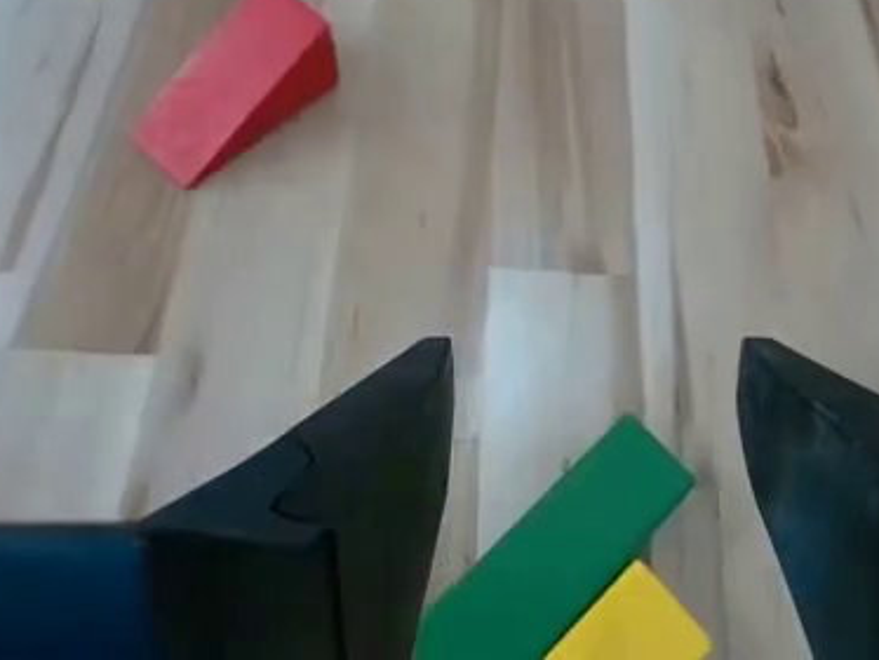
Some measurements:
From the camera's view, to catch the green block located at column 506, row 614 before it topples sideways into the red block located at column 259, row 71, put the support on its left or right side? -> left
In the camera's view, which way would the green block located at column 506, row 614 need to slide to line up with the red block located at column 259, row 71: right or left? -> left
